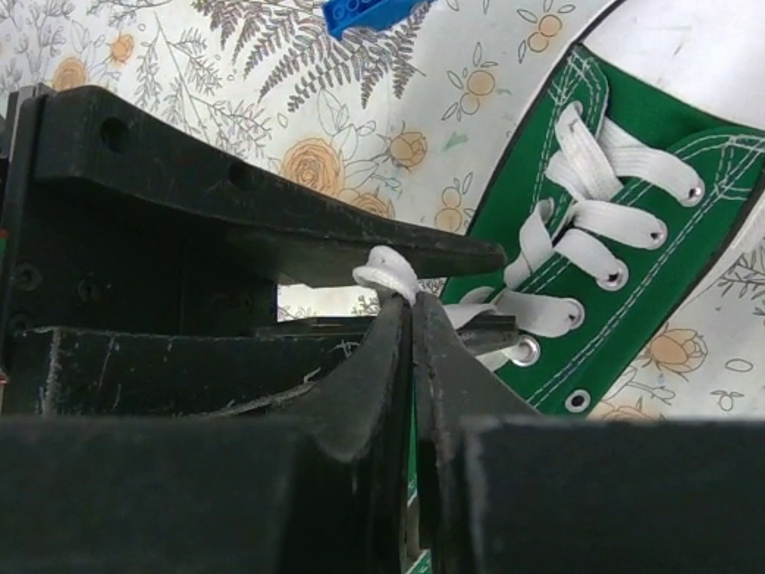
the shoe at <655, 162> L/R ... Right
